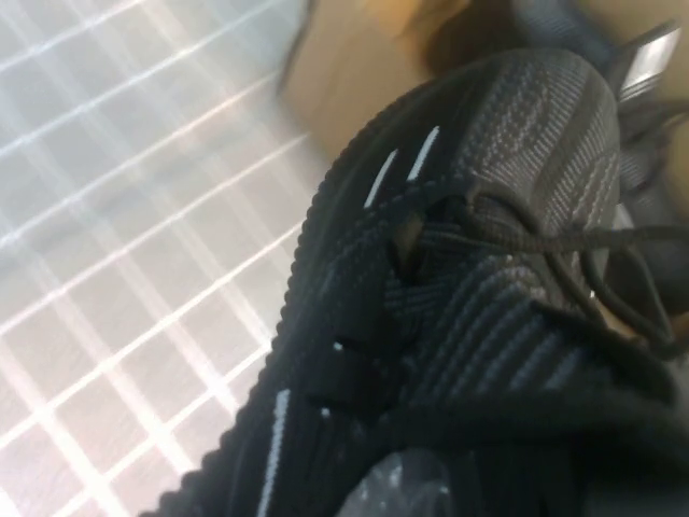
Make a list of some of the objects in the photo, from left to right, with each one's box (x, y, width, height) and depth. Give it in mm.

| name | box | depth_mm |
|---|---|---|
| brown cardboard box | [283, 0, 185, 157] | 355 |
| black shoe | [512, 0, 177, 316] | 398 |

